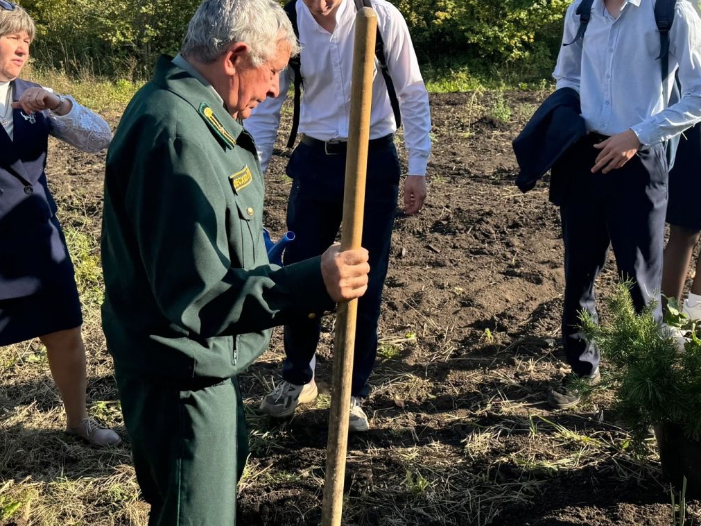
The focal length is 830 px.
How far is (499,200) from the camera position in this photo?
6955mm

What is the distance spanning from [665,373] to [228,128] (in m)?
1.78

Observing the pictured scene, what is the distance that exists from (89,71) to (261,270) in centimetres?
1808

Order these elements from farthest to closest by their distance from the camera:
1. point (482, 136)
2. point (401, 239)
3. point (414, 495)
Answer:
point (482, 136)
point (401, 239)
point (414, 495)

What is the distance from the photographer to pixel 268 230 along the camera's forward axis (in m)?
6.99

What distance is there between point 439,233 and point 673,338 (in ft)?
11.3

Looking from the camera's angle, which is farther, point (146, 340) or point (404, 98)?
point (404, 98)

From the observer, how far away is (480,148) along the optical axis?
28.2ft

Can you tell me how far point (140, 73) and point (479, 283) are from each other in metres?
15.4

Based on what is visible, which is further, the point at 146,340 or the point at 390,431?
the point at 390,431

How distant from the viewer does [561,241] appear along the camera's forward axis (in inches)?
237

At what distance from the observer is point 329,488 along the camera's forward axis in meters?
2.30

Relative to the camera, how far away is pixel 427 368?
14.4 feet

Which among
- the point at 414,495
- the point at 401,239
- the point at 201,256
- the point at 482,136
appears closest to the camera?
the point at 201,256

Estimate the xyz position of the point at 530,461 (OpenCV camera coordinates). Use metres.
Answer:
(0.74, 0.80, 3.38)

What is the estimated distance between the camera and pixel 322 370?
445 centimetres

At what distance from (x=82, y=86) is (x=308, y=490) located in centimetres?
1363

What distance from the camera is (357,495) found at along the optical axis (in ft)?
11.0

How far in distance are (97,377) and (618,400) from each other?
2763 millimetres

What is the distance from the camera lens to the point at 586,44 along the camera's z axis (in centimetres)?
357

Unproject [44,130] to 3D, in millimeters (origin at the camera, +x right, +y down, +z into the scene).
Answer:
(-1186, -520, 3269)

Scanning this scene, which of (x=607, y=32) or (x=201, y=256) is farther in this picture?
(x=607, y=32)

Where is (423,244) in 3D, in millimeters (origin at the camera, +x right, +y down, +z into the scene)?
(554, -141, 6150)
